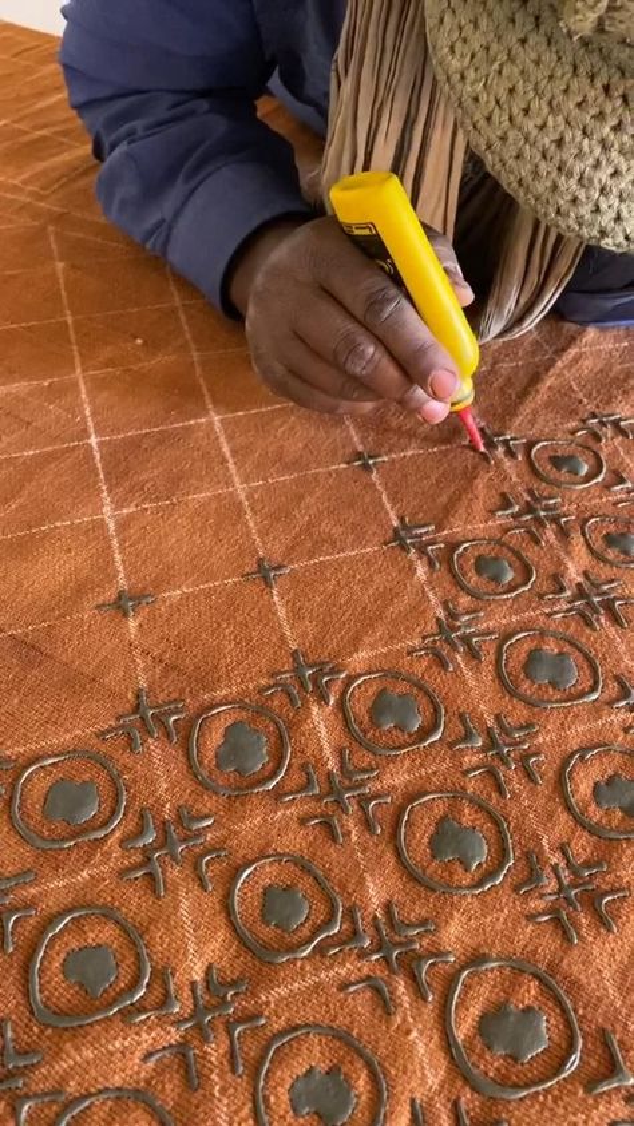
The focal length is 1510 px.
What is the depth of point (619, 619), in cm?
66.3
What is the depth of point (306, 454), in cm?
73.5
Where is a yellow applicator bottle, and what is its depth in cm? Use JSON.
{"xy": [411, 269], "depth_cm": 67.4}
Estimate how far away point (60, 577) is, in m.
0.667
